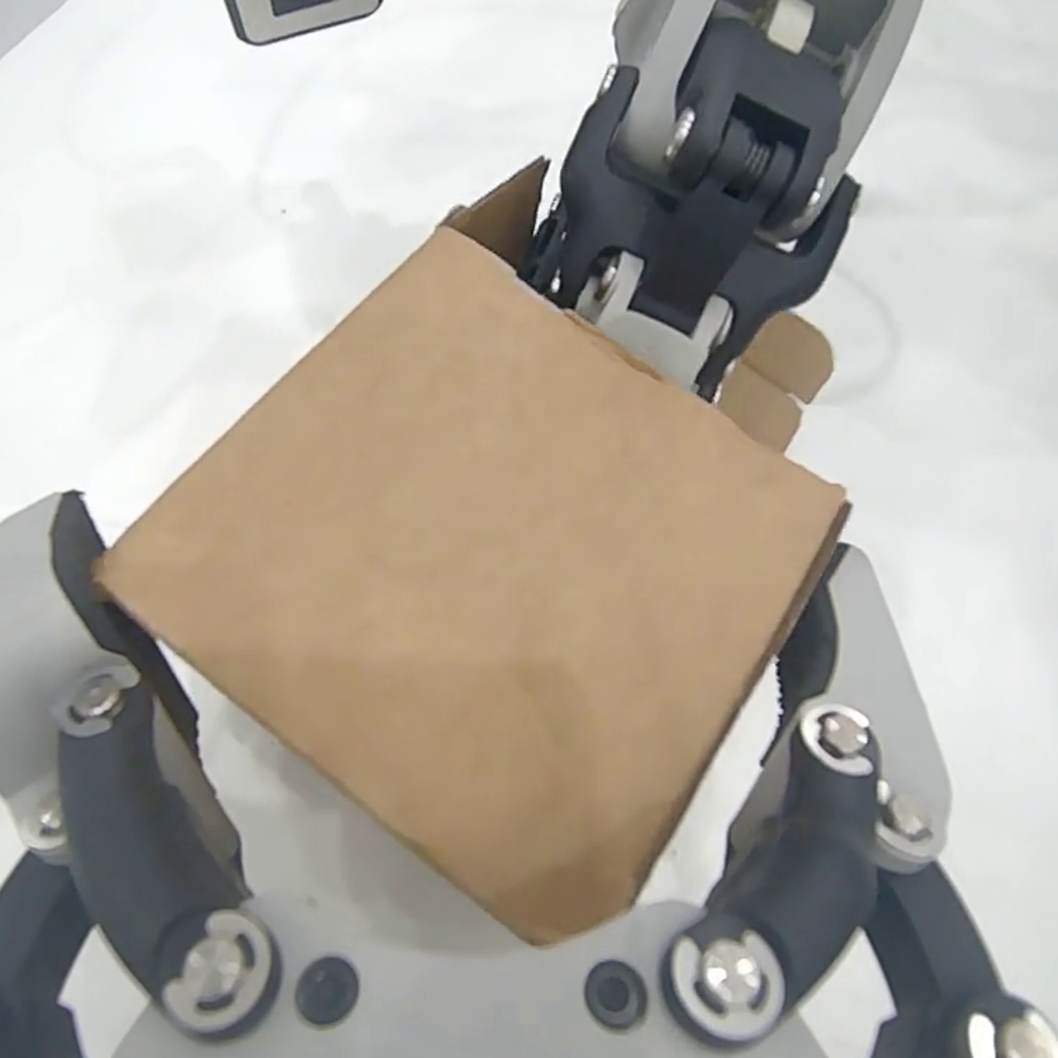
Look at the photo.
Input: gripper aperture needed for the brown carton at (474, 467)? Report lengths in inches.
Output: 3.3 in.
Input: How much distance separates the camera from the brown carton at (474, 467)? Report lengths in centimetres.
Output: 9.9 cm.
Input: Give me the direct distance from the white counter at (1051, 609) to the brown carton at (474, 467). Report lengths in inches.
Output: 8.1 in.
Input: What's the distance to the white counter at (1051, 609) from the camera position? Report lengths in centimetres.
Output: 19.9 cm.
